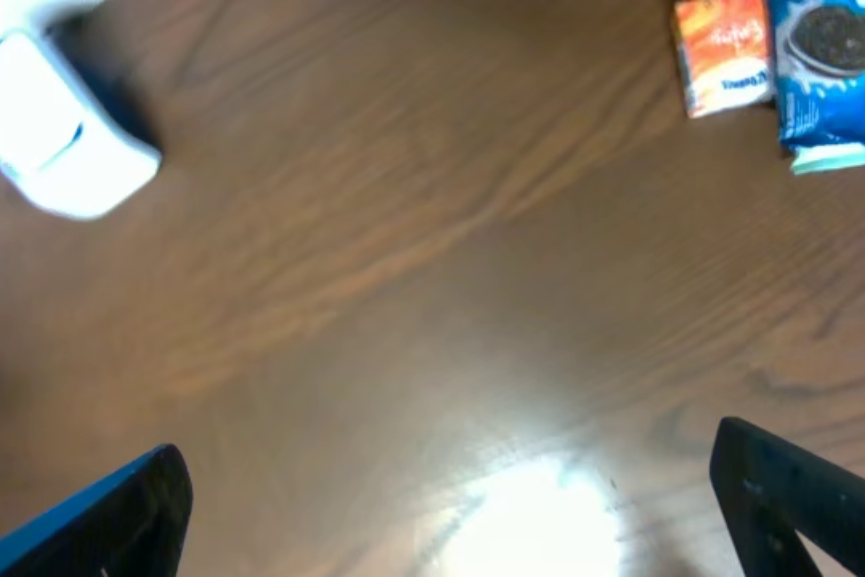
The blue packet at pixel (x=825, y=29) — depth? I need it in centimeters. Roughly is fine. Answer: 30 cm
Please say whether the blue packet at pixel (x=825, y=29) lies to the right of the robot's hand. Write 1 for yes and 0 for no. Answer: 1
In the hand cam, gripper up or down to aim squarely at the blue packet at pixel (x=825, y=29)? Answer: Up
